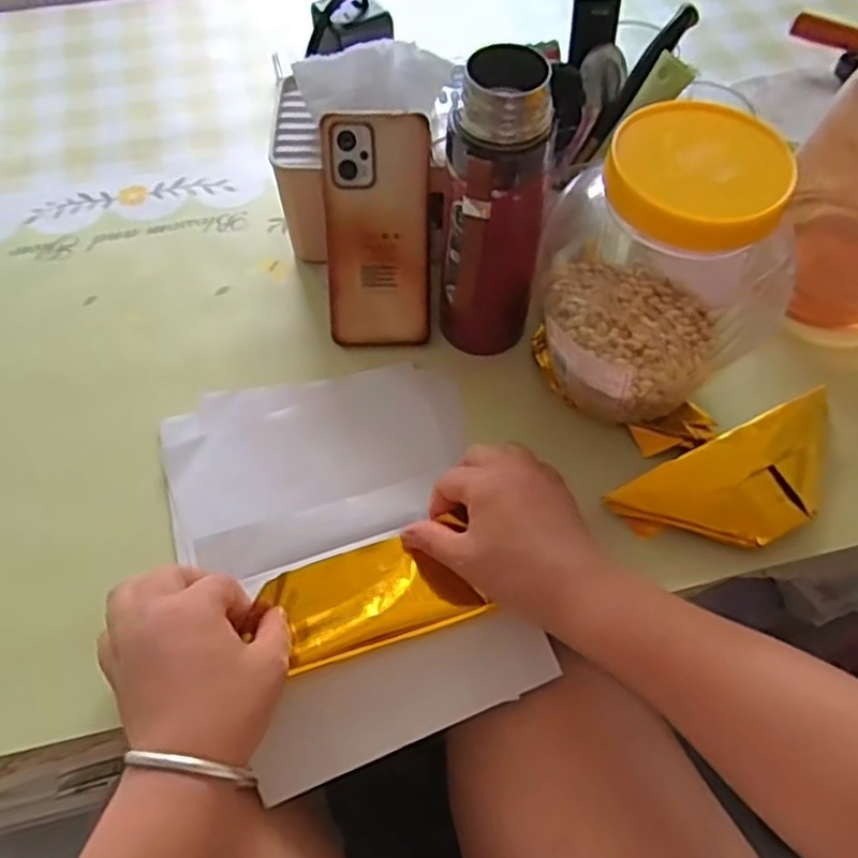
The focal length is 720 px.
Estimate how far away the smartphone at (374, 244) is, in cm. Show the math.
Edge pixels: (374, 112), (374, 345)
Real span across the view ~ 17.0 cm
Apparent span = 345 - 112 = 233 px
Depth = focal length * real span / apparent span = 720 * 17.0 / 233 = 52.5 cm
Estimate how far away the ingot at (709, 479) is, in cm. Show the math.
Edge pixels: (604, 505), (825, 393)
Real span across the view ~ 16.6 cm
Apparent span = sqrt((825 - 604)**2 + (505 - 393)**2) = 248 px
Depth = focal length * real span / apparent span = 720 * 16.6 / 248 = 48.2 cm
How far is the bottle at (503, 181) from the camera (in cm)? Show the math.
Edge pixels: (503, 44), (490, 355)
Real span across the view ~ 20.2 cm
Apparent span = sqrt((503 - 490)**2 + (355 - 44)**2) = 311 px
Depth = focal length * real span / apparent span = 720 * 20.2 / 311 = 46.8 cm
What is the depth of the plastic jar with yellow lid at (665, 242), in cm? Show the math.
Edge pixels: (663, 102), (663, 416)
Real span across the view ~ 20.1 cm
Apparent span = 416 - 102 = 314 px
Depth = focal length * real span / apparent span = 720 * 20.1 / 314 = 46.1 cm
